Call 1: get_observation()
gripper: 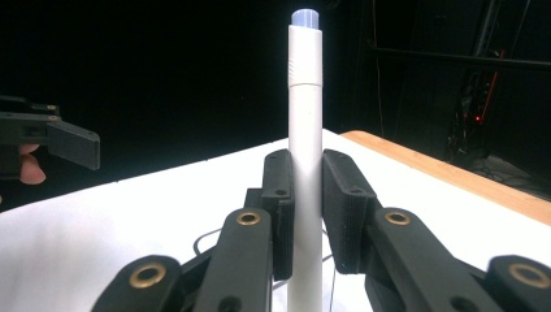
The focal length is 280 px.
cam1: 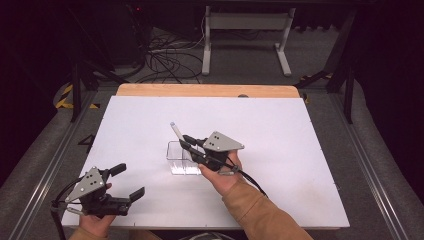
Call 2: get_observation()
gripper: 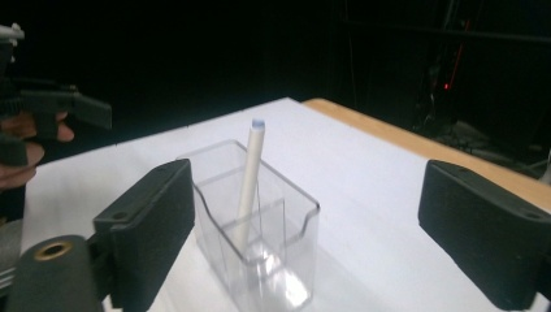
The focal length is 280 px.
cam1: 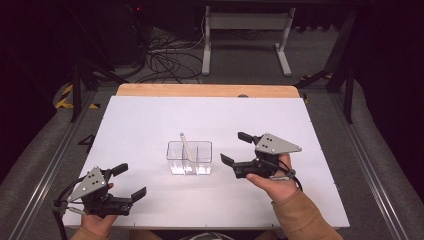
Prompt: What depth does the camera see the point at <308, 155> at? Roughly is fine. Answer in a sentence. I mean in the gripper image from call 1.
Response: The photo places the point at <308, 155> at a depth of 10 cm.

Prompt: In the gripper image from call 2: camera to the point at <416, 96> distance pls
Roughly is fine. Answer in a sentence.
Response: The point at <416, 96> is at a depth of 154 cm.

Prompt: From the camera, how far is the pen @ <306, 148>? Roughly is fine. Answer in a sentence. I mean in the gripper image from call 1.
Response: The pen @ <306, 148> sits 10 cm from the camera.

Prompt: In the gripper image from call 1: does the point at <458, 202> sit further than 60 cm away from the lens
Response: no

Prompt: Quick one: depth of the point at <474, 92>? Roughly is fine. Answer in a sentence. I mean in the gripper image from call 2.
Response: The distance between the lens and the point at <474, 92> is 170 cm.

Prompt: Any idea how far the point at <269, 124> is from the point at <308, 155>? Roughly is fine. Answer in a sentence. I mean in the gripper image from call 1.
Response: The 3D distance between the point at <269, 124> and the point at <308, 155> comes to 107 cm.

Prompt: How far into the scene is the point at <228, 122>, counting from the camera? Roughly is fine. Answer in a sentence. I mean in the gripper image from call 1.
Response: The distance from the camera to the point at <228, 122> is 105 cm.

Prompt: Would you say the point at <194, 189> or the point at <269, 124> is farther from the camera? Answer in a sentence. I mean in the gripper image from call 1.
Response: For the point at <194, 189> versus the point at <269, 124>, the deeper object is the point at <269, 124>.

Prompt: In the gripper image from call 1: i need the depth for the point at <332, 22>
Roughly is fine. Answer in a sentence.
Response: The distance between the lens and the point at <332, 22> is 121 cm.

